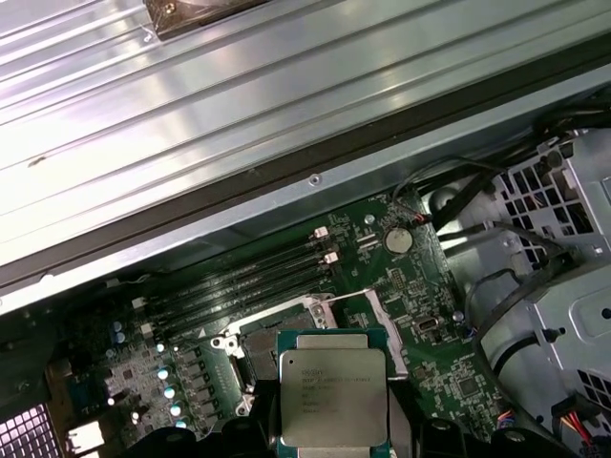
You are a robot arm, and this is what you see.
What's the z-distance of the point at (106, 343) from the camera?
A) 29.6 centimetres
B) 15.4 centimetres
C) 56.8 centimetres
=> A)
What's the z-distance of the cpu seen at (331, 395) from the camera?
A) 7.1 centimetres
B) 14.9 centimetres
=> B)
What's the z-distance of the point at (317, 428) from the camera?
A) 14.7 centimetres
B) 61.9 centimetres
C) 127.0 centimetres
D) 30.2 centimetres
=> A)
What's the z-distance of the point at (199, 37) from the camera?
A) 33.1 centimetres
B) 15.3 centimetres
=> A)
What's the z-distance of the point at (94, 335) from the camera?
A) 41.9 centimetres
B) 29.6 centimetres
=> B)
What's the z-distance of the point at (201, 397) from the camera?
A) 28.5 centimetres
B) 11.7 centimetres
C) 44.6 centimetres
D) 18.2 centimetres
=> A)
